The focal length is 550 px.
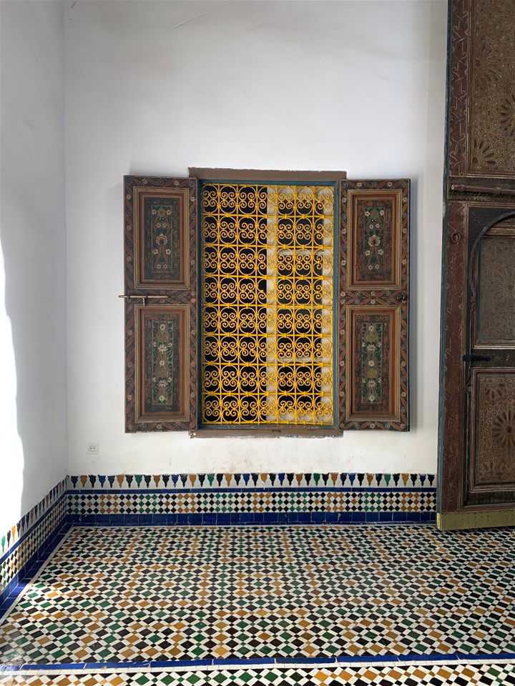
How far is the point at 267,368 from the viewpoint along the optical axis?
3.14m

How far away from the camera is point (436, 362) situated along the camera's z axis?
3146 millimetres

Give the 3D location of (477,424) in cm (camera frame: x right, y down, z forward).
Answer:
(121, 44, 304)

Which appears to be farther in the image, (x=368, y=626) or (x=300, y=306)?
(x=300, y=306)

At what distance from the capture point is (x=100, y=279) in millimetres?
3057

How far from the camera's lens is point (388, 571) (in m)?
2.52

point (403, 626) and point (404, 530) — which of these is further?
point (404, 530)

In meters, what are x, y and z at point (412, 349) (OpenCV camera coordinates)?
(0.88, 0.03, 3.14)

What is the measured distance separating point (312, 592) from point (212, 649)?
0.55 metres

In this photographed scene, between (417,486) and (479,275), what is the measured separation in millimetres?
1228

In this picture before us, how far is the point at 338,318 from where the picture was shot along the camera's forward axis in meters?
3.08

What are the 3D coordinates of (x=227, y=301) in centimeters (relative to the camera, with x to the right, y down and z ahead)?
(-17, -23, 312)

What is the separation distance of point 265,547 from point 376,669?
3.40 ft

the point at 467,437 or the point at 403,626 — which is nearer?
the point at 403,626

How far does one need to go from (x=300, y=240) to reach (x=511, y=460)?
1692mm

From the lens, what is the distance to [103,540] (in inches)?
113

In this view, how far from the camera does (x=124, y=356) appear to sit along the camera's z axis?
304cm

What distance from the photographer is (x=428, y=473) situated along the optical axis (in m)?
3.16

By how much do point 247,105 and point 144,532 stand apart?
7.84 feet

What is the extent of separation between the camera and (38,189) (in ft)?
8.63

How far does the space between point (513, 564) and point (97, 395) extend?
7.48 feet
